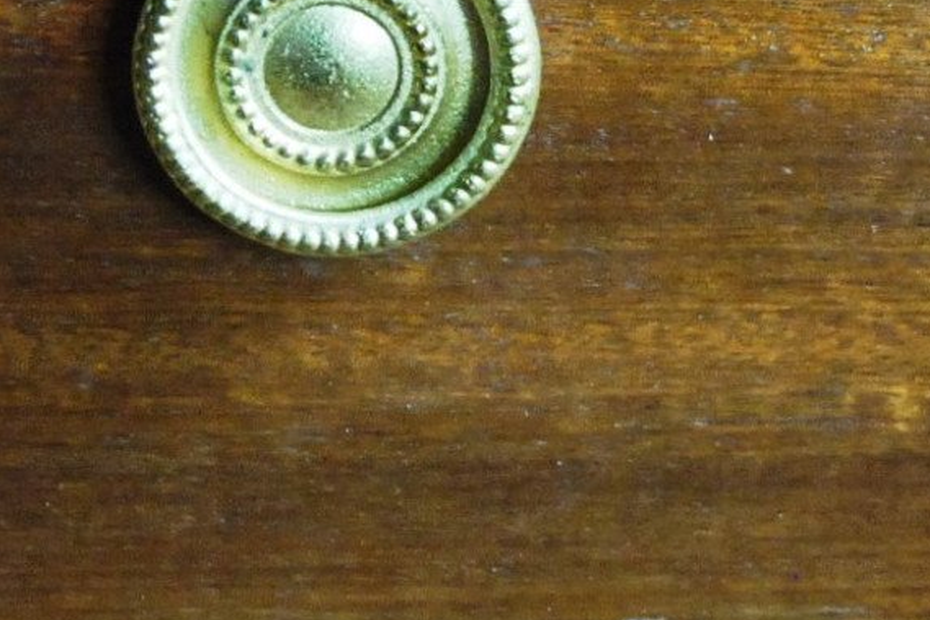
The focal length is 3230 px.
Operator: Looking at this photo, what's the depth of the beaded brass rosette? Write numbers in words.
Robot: Thirty-eight centimetres
